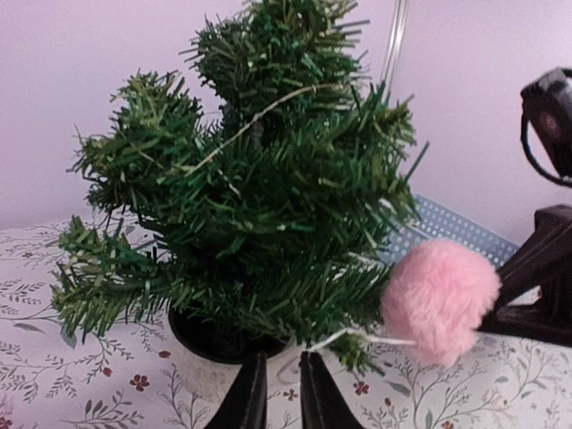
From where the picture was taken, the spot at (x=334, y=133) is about 5.6 in away.
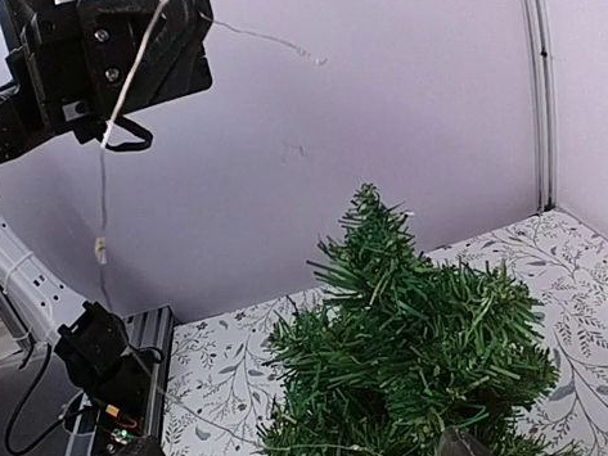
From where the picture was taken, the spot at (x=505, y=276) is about 7.4 in away.
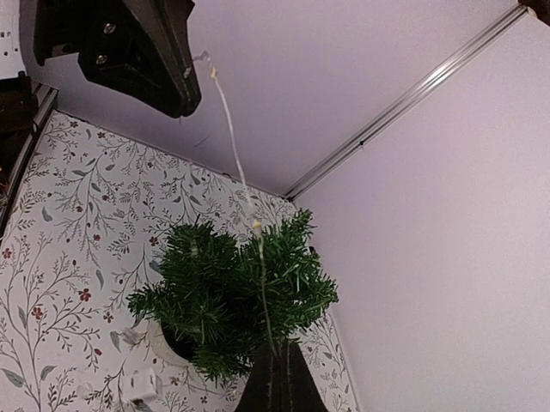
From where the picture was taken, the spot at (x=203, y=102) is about 24.2 in away.
